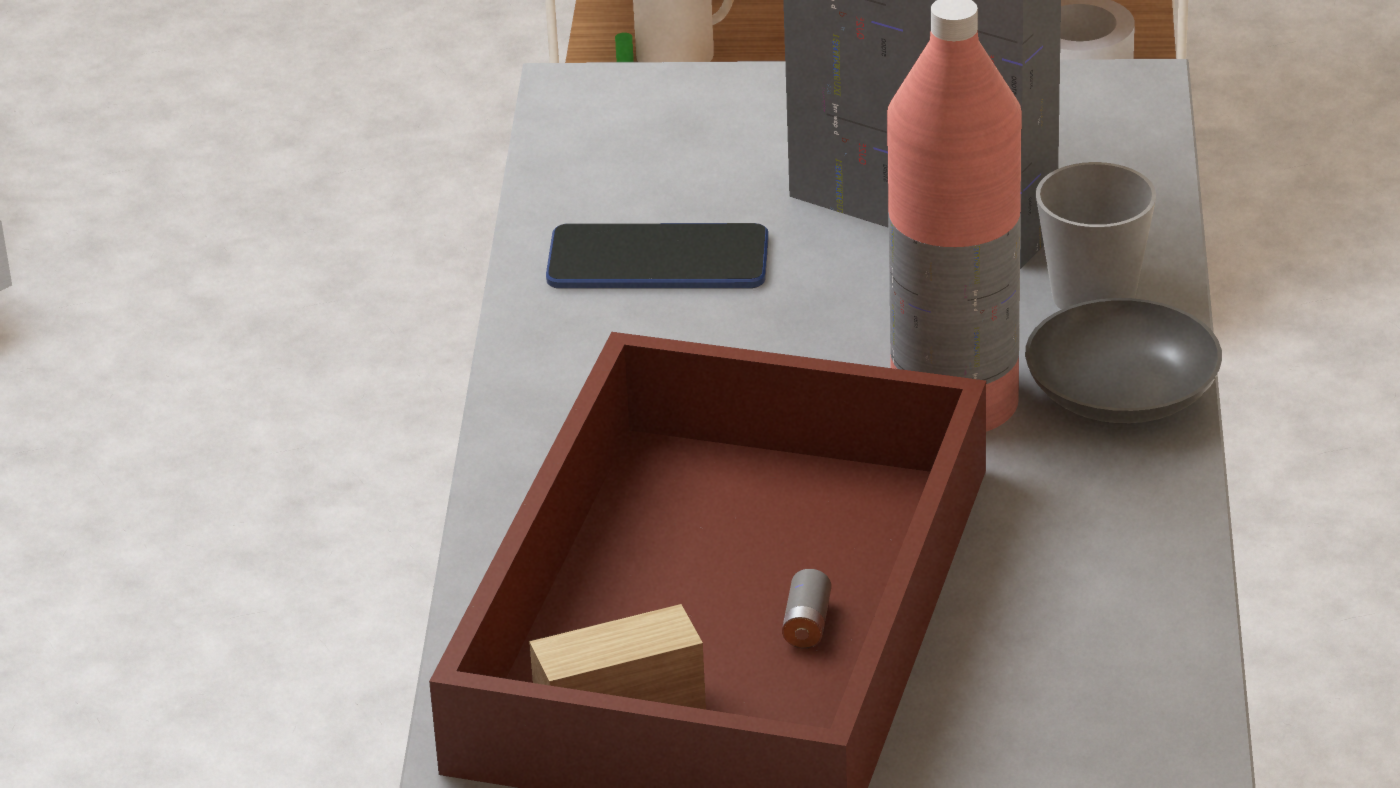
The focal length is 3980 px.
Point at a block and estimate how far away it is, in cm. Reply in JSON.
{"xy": [628, 659], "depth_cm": 243.6}
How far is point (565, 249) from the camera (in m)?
2.906
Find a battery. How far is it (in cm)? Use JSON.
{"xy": [806, 608], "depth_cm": 252.2}
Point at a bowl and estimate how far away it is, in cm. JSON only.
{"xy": [1123, 359], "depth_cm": 277.3}
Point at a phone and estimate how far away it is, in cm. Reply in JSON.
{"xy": [657, 256], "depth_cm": 289.3}
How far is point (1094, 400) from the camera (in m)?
2.735
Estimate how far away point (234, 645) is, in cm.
391.4
